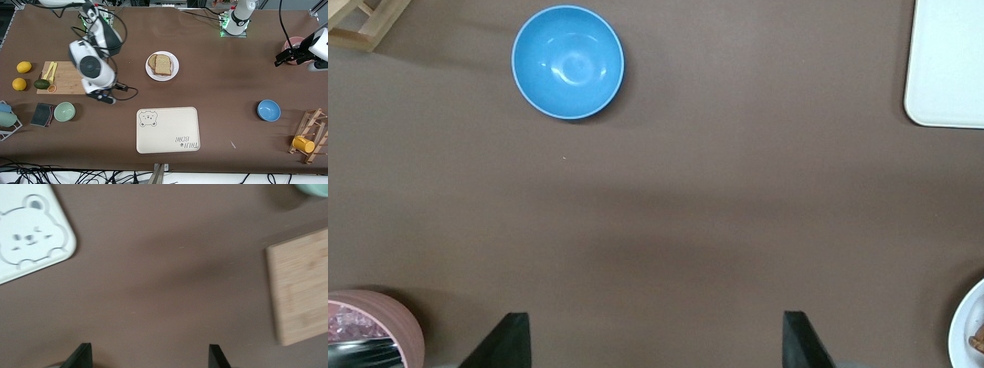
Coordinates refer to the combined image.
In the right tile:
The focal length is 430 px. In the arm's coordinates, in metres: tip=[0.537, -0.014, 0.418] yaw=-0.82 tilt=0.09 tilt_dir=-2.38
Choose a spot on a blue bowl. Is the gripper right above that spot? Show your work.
Blue bowl: at (568, 62)
Spot straight below the gripper: (676, 151)
Offset right in the image ≈ -0.137 m
Offset up in the image ≈ 0.120 m
Image right, in the arm's axes = (cos(yaw), sin(yaw)) = (cos(-0.82), sin(-0.82)) = (0.682, -0.731)
Image up, in the arm's axes = (-sin(yaw), cos(yaw)) = (0.731, 0.682)
Move = offset right · image right + offset up · image up = -0.137 · (0.682, -0.731) + 0.120 · (0.731, 0.682) = (-0.006, 0.182) m
Goal = tip + move = (0.537, -0.014) + (-0.006, 0.182) = (0.531, 0.168) m
Distance to move = √((-0.006)² + 0.182²) = 0.182 m
Lined up (within 0.02 m)? 0.182 ≥ 0.02, so no
